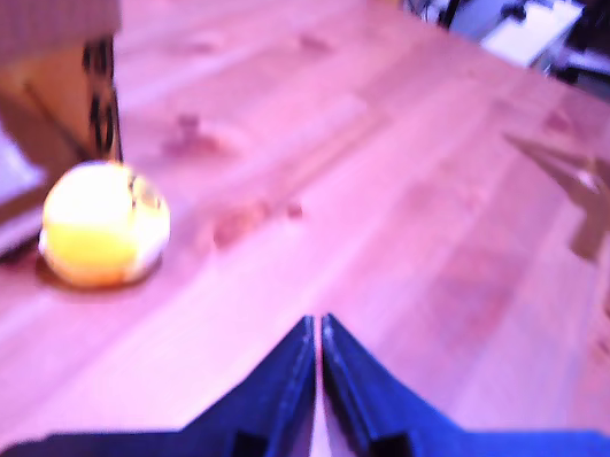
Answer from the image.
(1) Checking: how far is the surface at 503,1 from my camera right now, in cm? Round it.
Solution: 157 centimetres
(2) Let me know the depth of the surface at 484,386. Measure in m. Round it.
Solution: 0.26 metres
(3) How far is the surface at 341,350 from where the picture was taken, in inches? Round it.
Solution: 4 inches
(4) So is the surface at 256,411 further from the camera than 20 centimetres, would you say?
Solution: No
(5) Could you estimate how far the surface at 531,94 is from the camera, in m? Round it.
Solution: 0.49 metres
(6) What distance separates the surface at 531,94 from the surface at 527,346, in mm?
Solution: 294 millimetres
